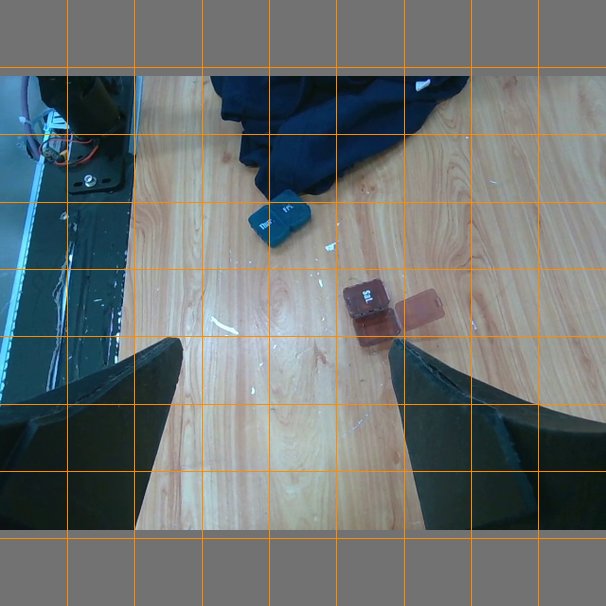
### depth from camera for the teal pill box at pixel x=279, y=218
~0.379 m

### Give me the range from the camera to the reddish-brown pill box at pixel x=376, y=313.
~0.341 m

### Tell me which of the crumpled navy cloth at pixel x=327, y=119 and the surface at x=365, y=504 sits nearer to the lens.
the surface at x=365, y=504

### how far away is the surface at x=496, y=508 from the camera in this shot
~0.071 m

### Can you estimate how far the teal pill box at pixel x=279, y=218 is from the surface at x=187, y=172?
~0.146 m

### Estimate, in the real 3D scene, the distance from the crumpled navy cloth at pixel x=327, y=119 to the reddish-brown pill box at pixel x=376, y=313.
~0.200 m

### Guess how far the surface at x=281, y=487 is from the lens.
~0.318 m

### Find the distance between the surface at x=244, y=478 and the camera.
~0.323 m

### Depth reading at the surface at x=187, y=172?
~0.438 m

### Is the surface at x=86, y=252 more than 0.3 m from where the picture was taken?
yes

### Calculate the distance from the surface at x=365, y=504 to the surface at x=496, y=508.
~0.272 m

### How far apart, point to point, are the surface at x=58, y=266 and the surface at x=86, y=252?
~0.034 m

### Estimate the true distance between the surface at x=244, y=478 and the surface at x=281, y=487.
~0.034 m

